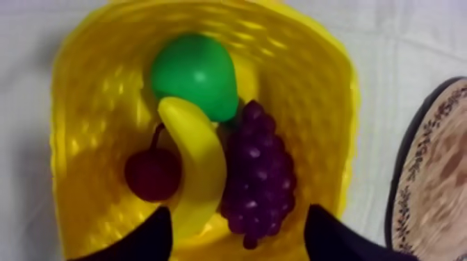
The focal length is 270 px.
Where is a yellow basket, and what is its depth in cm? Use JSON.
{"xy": [91, 84], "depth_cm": 17.3}
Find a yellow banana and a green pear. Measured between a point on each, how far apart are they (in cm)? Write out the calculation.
Yellow banana: pixel (195, 163), depth ≈ 19.4 cm
Green pear: pixel (195, 73), depth ≈ 19.3 cm
Gap in the image plane ≈ 6.6 cm
Depth gap = 19.4 − 19.3 = 0.1 cm
Straight-line distance = √(gap in the image plane² + depth gap²) = √(6.6² + 0.1²) = 6.6 cm
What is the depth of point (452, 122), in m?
0.28
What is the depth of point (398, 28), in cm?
26.4
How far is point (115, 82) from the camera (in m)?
0.20
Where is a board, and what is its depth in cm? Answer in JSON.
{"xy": [424, 181], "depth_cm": 27.7}
